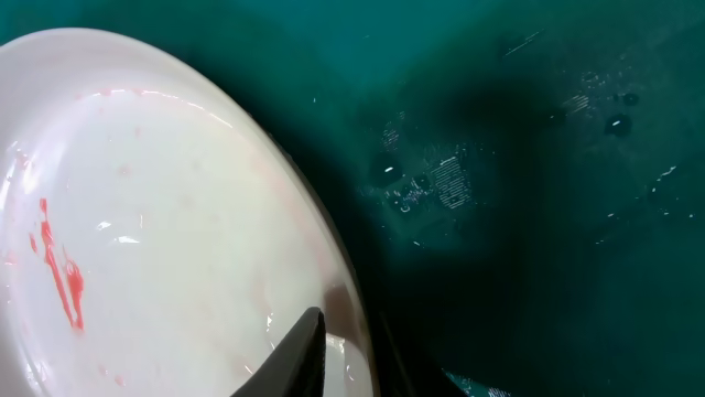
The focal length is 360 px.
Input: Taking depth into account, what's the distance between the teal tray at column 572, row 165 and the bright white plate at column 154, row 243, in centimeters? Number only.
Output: 12.3
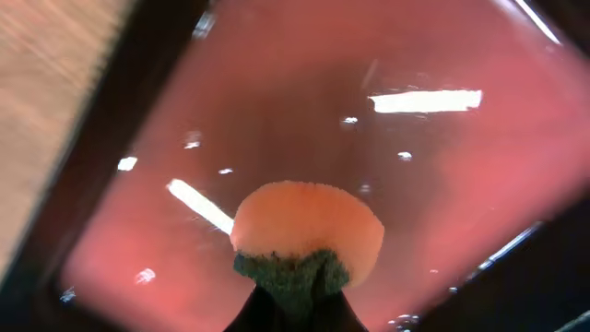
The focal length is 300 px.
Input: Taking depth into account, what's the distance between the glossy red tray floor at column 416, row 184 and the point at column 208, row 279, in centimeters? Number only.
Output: 12.2
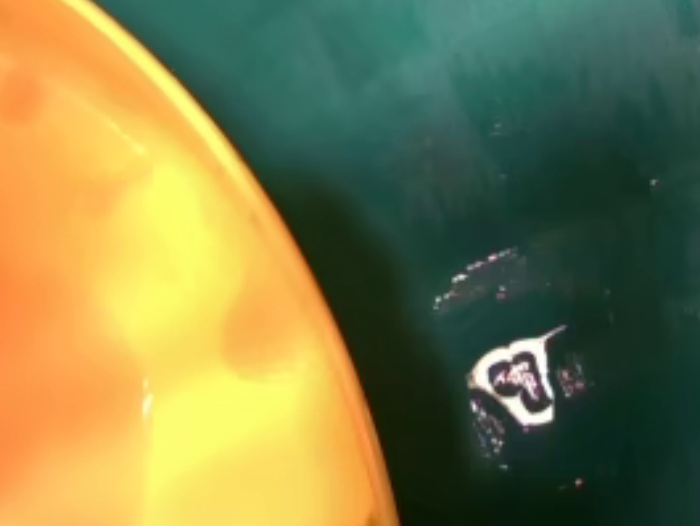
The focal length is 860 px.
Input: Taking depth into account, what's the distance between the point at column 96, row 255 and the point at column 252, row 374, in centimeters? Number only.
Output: 2.6
